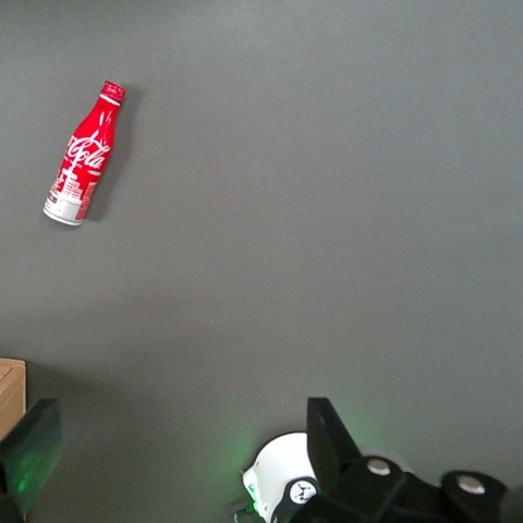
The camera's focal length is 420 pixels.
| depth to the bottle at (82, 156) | 524 millimeters |
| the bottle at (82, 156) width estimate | 53 millimeters |
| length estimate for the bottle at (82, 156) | 187 millimeters |
